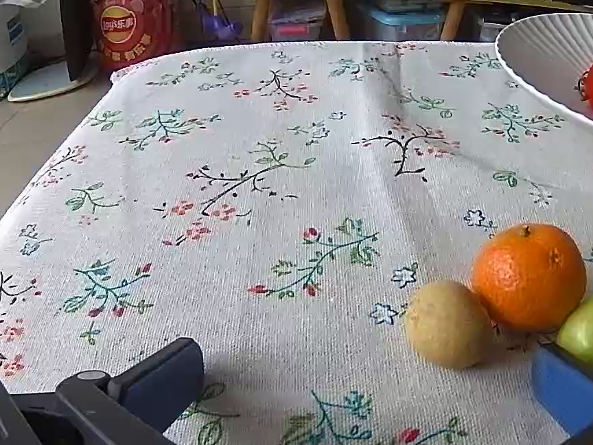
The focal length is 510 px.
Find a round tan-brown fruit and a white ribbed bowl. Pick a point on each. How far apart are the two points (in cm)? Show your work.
Round tan-brown fruit: at (449, 329), depth ~ 14.2 cm
White ribbed bowl: at (545, 54), depth ~ 28.6 cm
Offset in the image plane ~ 15.9 cm
Depth offset = 28.6 - 14.2 = 14.4 cm
Straight-line distance = sqrt(offset in the image plane**2 + depth offset**2) = sqrt(15.9**2 + 14.4**2) = 21.5 cm
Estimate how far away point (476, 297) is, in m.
0.148
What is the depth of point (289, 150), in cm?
24.9
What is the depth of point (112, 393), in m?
0.096
